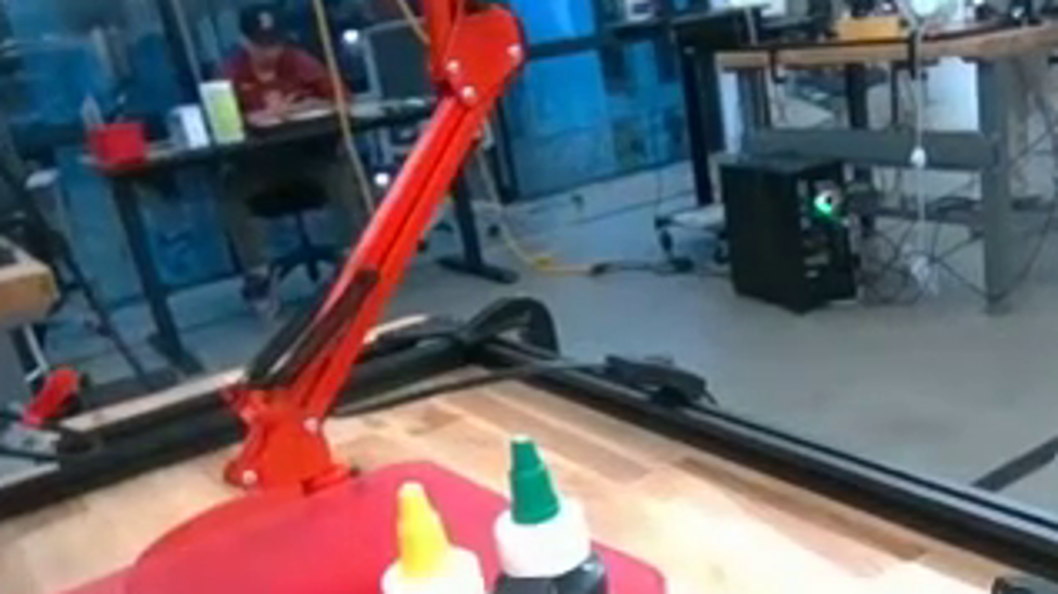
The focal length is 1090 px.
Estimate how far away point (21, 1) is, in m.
3.440
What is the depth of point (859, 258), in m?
3.658
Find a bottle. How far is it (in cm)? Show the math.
Pixel: (545, 542)
Endpoints: (501, 558), (584, 524)
Span in pixels = √((584 − 501)² + (558 − 524)²) = 90 px
Real span ≈ 2.6 cm
Depth = focal length × real span ÷ span in pixels = 1090 × 2.6 ÷ 90 = 31.5 cm
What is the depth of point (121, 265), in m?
3.690
